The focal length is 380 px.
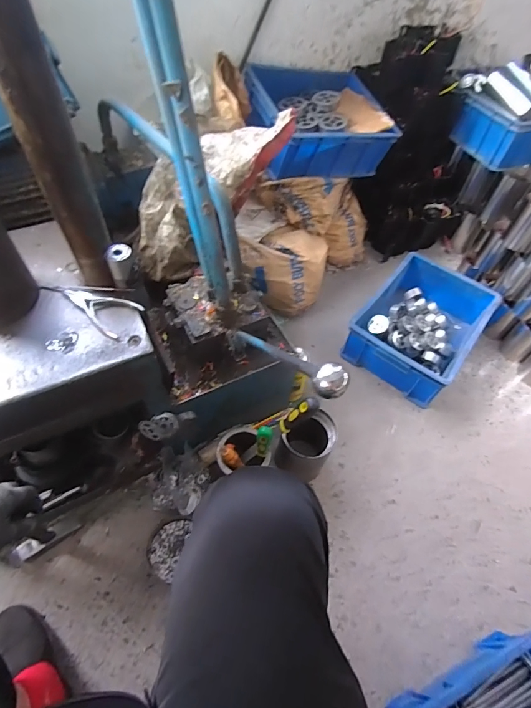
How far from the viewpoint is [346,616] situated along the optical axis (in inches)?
29.78

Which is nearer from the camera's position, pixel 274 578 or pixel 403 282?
pixel 274 578

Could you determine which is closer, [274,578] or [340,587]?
[274,578]

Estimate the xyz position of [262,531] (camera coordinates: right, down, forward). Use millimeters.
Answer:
(-3, 178, 382)

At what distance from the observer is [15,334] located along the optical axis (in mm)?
580

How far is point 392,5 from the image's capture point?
1131 millimetres

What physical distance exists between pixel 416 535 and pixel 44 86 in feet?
3.332

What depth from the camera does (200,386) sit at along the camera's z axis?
29.62 inches

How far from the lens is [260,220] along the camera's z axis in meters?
1.139

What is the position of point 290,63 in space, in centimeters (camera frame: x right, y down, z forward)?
(7.1, -84.3, 110.4)

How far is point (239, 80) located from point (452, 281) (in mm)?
824

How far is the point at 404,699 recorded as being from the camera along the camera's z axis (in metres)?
0.678

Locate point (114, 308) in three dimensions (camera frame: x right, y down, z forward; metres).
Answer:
(-0.247, -0.075, 0.622)

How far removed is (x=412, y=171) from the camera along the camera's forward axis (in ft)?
4.245

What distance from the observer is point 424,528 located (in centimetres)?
86.9

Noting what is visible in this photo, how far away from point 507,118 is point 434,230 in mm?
380

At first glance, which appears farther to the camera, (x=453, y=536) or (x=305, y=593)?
(x=453, y=536)

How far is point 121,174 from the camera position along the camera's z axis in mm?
886

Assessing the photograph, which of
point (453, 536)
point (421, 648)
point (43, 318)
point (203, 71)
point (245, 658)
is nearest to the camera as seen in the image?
point (245, 658)

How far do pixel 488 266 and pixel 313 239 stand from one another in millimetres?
556

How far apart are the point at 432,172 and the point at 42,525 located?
1.538m

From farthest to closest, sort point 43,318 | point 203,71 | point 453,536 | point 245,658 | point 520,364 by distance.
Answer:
point 520,364 → point 203,71 → point 453,536 → point 43,318 → point 245,658

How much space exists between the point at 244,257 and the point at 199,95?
402 millimetres
